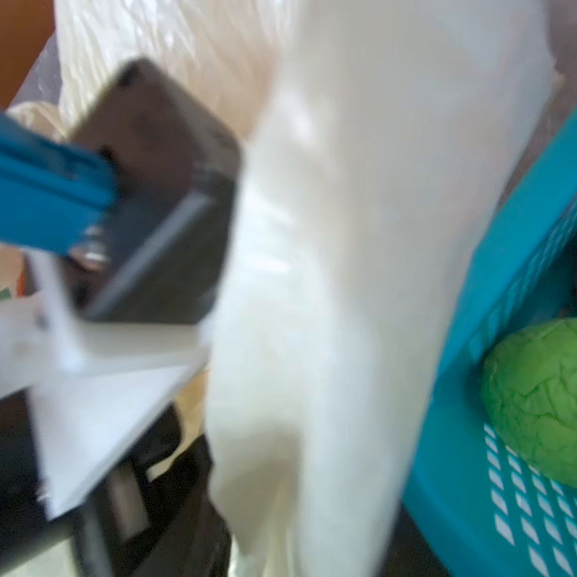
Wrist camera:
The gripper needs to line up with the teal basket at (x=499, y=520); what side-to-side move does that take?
2.4 inches to the right to line up with the teal basket at (x=499, y=520).
